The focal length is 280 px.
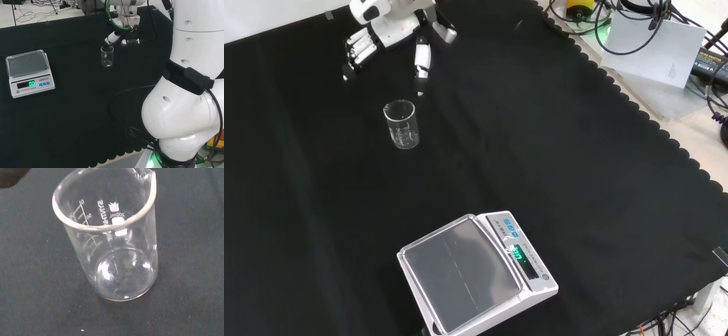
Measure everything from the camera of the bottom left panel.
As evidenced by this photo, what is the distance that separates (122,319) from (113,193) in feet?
0.332

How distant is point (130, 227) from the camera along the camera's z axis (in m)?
0.164

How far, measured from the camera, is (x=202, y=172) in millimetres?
319

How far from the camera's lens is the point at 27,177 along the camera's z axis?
366mm

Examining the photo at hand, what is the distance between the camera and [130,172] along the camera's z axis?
7.94 inches

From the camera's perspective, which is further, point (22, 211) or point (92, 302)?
point (22, 211)

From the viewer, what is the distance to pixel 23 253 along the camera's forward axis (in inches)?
11.27

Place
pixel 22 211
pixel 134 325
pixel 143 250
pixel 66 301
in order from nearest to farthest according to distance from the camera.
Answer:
pixel 143 250 → pixel 134 325 → pixel 66 301 → pixel 22 211

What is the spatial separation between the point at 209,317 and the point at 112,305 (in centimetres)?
7.8

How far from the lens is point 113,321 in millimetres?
226

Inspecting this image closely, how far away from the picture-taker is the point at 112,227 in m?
0.160

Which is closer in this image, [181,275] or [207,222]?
[181,275]

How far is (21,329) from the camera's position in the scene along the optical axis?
23.5 cm

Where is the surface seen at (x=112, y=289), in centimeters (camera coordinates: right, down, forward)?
(0.0, 3.0, 22.3)

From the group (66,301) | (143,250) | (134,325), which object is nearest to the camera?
(143,250)

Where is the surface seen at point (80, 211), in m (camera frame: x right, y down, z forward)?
(-0.024, -0.031, 0.213)

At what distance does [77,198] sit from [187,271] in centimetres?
11.4

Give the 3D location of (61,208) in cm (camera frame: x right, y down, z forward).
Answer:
(-3.3, -2.9, 18.3)

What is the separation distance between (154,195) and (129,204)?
0.052 m

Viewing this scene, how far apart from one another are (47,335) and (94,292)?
0.167 feet

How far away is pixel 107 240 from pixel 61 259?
114 mm

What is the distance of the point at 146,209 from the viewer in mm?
164
